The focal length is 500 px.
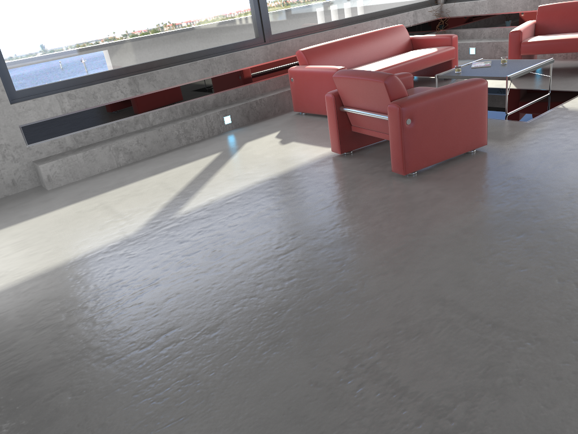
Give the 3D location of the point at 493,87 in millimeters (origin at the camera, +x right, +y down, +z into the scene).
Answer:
(2858, -1814, 7011)

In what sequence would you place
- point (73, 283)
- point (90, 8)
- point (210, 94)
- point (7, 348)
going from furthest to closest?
point (210, 94) > point (90, 8) > point (73, 283) > point (7, 348)

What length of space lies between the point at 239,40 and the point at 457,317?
5.91 metres

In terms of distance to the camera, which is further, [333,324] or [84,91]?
[84,91]

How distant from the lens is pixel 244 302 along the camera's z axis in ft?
9.84

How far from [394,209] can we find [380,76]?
1224mm

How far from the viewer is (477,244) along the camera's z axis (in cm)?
320

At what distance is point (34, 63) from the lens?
18.9 feet

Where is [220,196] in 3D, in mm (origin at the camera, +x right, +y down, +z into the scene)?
(-638, -193, 4699)

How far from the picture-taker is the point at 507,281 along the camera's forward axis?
9.14 ft

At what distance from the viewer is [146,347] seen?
2.74 metres

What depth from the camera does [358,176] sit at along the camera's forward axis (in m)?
4.63

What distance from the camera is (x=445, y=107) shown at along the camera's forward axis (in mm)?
4330

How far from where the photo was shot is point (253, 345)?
2610 millimetres

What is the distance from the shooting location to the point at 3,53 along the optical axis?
555 centimetres

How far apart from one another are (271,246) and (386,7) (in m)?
7.02

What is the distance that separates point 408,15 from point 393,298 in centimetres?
786

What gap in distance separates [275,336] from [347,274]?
0.68 m

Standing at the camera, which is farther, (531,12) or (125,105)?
(531,12)

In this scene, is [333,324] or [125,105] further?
[125,105]

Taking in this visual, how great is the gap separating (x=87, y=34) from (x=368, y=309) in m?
5.14

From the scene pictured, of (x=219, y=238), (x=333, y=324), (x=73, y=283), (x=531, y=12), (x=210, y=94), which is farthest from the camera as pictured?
(x=531, y=12)

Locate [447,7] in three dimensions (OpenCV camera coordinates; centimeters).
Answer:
(306, -405, 966)
